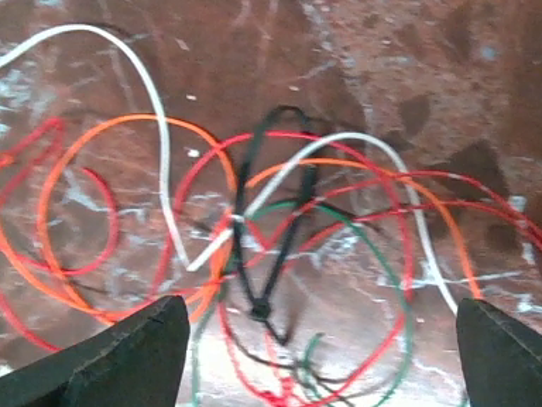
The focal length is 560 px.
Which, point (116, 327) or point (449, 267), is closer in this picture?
point (116, 327)

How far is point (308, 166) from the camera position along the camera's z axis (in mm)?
236

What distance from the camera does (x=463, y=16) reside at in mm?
211

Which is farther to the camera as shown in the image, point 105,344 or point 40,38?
point 40,38

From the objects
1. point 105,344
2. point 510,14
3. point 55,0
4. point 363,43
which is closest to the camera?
point 105,344

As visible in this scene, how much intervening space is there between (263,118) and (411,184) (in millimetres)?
70

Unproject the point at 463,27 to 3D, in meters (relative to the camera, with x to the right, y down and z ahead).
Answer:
(0.074, -0.068, 0.211)

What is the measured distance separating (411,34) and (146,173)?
0.133 m

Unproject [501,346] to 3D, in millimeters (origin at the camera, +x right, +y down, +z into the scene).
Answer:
(47, 29, 107)

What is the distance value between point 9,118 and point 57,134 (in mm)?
31

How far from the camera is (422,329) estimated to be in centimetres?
22.0

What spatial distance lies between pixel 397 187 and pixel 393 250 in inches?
1.03

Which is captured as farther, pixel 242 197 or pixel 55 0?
pixel 55 0

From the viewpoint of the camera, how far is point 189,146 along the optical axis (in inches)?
10.09

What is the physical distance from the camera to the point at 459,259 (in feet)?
0.702

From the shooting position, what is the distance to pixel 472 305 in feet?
0.432

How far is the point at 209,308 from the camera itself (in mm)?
256

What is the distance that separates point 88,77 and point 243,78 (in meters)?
0.080

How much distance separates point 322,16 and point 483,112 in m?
0.077

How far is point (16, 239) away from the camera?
0.296m

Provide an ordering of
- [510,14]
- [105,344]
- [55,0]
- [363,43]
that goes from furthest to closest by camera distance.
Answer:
[55,0] > [363,43] > [510,14] > [105,344]

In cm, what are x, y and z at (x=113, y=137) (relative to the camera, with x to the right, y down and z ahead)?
(-7.3, -3.0, 27.1)

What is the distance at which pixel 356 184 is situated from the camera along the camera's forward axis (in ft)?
0.750
